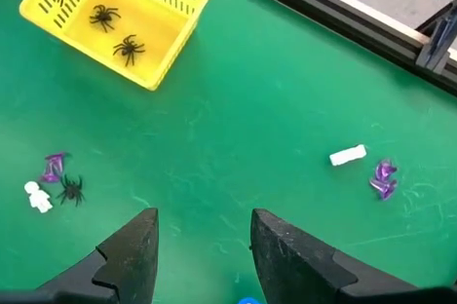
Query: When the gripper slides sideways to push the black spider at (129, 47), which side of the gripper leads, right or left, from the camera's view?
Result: left
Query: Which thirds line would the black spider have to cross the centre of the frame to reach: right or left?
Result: right
